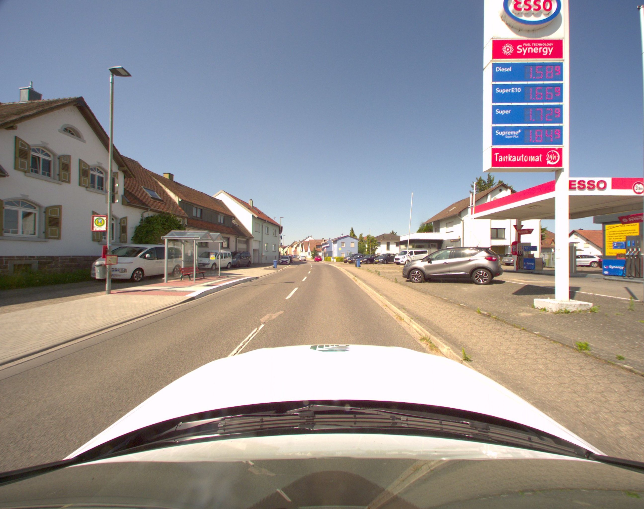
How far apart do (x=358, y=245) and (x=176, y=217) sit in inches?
2247

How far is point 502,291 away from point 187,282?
1405 centimetres

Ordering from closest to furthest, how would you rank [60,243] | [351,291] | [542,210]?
[351,291], [60,243], [542,210]

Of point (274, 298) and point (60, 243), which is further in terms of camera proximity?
point (60, 243)

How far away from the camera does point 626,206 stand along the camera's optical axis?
49.1ft

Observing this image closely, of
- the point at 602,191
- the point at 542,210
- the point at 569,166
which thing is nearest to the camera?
the point at 569,166

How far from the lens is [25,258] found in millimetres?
10922

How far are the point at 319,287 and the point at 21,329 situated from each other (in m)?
8.70

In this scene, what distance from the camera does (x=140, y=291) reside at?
32.0ft

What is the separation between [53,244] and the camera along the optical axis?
39.2 ft

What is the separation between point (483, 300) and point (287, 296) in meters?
6.15

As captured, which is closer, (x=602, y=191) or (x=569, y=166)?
(x=569, y=166)

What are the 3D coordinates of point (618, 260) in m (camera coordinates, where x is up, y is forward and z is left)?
(-0.36, 12.04, -14.56)

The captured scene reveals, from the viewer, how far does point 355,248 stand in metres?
62.9

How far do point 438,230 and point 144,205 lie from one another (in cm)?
3897

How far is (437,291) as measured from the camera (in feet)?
27.5

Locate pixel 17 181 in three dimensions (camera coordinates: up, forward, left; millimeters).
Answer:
(3147, 10688, 13726)

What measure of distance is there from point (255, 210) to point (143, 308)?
116 feet

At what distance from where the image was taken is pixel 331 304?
24.2 feet

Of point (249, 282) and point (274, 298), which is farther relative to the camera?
point (249, 282)

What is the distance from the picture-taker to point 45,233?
11.7 m

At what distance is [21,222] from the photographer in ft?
42.6

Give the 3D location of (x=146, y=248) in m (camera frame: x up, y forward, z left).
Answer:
(0.26, 13.39, 9.97)
